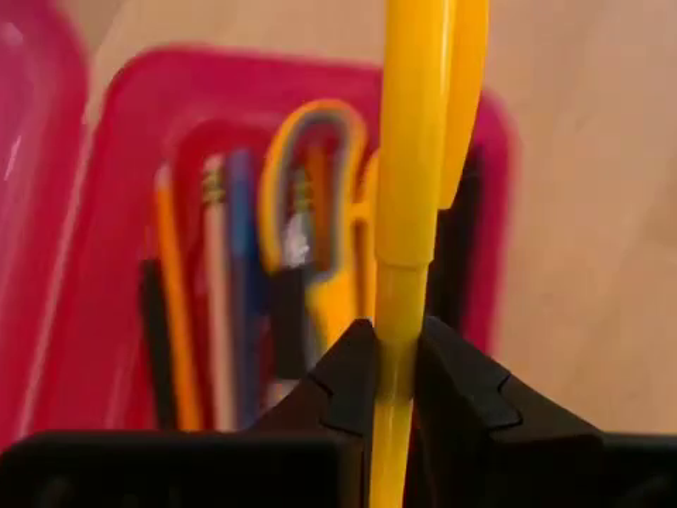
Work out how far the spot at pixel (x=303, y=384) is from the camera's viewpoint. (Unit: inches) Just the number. 2.8
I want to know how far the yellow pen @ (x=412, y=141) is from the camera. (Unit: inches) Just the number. 2.9
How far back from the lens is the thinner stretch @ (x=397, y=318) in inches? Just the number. 3.3
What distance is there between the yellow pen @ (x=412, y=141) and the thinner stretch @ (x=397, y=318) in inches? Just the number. 1.3
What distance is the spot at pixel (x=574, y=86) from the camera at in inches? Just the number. 7.2
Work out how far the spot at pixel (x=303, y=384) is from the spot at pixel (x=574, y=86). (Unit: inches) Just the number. 6.8
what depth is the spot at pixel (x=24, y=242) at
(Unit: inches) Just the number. 7.3
